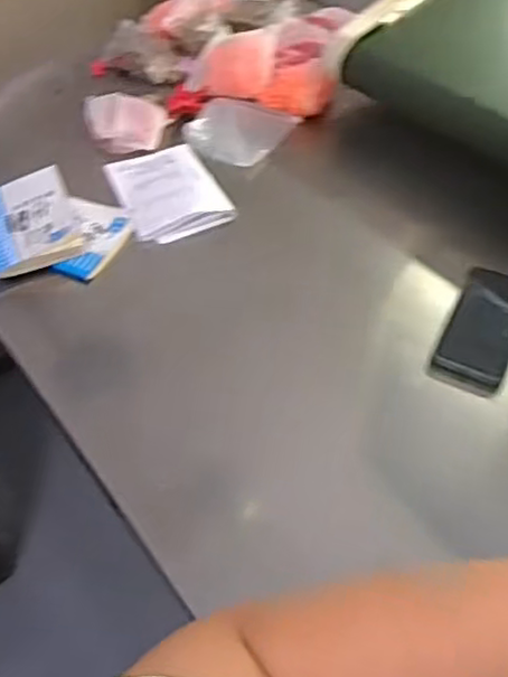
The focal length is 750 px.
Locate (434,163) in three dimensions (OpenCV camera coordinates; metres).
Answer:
(0.261, -0.262, 1.141)

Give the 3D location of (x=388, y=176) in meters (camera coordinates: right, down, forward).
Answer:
(0.197, -0.247, 1.151)

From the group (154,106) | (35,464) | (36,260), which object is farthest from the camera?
(35,464)

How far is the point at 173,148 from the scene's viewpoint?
1082 mm

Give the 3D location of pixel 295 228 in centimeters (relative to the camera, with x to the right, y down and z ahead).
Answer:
(6.0, -16.9, 114.7)

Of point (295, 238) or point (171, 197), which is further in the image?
point (295, 238)

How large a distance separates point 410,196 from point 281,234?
0.668 feet

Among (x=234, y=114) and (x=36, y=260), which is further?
(x=234, y=114)

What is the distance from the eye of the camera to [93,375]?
2.043m

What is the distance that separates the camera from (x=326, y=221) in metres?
1.158

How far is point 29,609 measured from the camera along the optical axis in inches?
60.00

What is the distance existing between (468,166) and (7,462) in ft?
3.757

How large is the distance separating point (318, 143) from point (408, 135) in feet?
0.434

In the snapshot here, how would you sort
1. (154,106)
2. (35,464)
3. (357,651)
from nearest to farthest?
(357,651) → (154,106) → (35,464)

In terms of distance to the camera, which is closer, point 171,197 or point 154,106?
point 171,197

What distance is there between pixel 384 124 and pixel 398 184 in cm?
9.3

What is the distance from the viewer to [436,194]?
1156 mm

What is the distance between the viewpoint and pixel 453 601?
325mm

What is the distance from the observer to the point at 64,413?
6.572 feet

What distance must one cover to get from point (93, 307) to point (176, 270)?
253 mm

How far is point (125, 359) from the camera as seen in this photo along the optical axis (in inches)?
80.61

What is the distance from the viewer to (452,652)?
319mm

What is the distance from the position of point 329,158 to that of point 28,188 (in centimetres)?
44.5
